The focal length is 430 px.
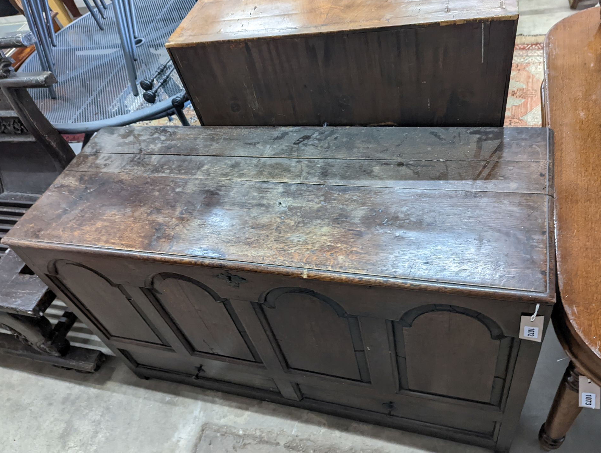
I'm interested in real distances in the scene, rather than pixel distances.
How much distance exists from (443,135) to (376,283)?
0.51 metres

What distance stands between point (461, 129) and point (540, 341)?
0.57 m

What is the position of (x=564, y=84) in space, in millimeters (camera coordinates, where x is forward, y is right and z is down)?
(1385, 844, -454)

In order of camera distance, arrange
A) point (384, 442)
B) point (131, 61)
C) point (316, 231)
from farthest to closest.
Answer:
point (131, 61) → point (384, 442) → point (316, 231)

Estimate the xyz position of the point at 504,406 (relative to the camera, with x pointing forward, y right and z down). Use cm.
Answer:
(116, 55, 49)

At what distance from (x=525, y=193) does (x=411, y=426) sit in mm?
885

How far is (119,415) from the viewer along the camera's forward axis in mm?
1716

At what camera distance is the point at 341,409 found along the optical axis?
1.50 metres

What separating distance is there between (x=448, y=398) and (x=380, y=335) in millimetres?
342

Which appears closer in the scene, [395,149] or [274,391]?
[395,149]

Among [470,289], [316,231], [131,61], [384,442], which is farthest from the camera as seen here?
[131,61]

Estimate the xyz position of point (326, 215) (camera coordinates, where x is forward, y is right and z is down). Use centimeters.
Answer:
(104, 6, -3)

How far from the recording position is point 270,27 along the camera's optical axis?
4.02ft

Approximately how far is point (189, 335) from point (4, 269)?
759 millimetres

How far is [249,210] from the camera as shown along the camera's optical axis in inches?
43.4

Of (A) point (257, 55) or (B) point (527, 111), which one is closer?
(A) point (257, 55)

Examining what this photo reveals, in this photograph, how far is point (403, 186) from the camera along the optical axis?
106 centimetres

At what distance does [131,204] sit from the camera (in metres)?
1.21

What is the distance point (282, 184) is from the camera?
1.15 meters

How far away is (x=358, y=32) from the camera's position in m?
1.13

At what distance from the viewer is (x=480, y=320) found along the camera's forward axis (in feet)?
3.07

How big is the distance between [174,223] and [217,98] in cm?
48
